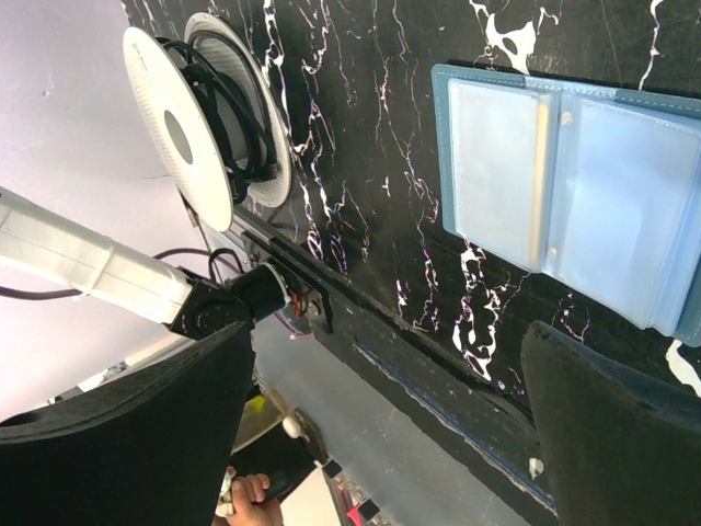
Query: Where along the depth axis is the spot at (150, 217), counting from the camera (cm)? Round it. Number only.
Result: 81
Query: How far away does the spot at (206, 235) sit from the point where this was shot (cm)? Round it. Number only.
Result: 86
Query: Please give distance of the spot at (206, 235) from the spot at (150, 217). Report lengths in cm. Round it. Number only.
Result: 9
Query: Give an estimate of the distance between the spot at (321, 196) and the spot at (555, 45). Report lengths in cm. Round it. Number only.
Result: 27
